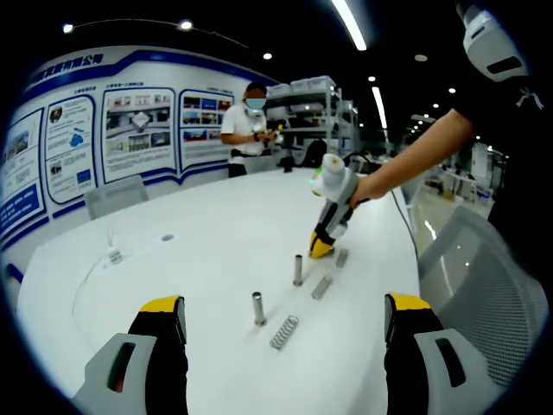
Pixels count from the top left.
Between point (x=172, y=187) and point (x=266, y=197), the greater distance from the camera belongs to point (x=172, y=187).
Between point (x=365, y=283) and point (x=204, y=224), the one that comes first in depth is point (x=365, y=283).
In camera coordinates, point (x=317, y=172) has a depth of 12.2 inches.
The z-distance from the camera to point (x=143, y=302) is 8.7 inches.
From the viewpoint of this photo, point (x=235, y=130) is 59.4 inches away.
The vector from point (x=365, y=283) to point (x=266, y=197) has a length of 23.9 inches.
